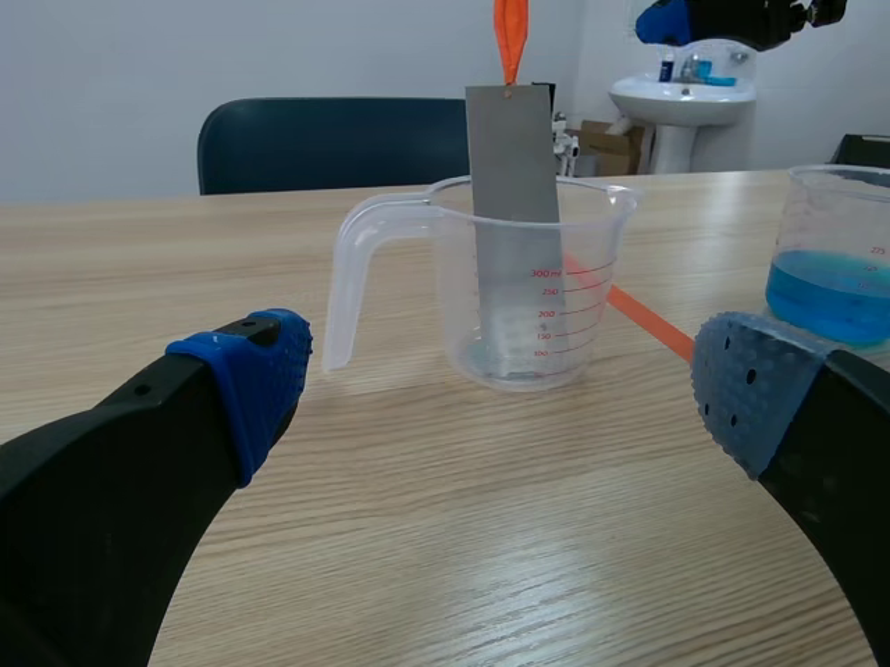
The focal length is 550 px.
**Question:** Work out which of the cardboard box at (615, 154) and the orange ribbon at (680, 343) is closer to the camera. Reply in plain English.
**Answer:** Pretty sure it's the orange ribbon.

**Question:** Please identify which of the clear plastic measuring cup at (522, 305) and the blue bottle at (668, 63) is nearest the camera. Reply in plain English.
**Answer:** The clear plastic measuring cup is closer to the camera.

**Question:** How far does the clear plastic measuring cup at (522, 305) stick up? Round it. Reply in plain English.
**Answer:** Its top is 9 centimeters up.

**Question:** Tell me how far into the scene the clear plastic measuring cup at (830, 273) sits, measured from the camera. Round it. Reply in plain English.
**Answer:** Roughly 30 centimeters from the viewpoint.

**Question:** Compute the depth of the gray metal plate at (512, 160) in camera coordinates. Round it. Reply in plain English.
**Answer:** Depth: 27 centimeters.

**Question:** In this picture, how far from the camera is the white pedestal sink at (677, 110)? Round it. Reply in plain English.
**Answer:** About 185 centimeters.

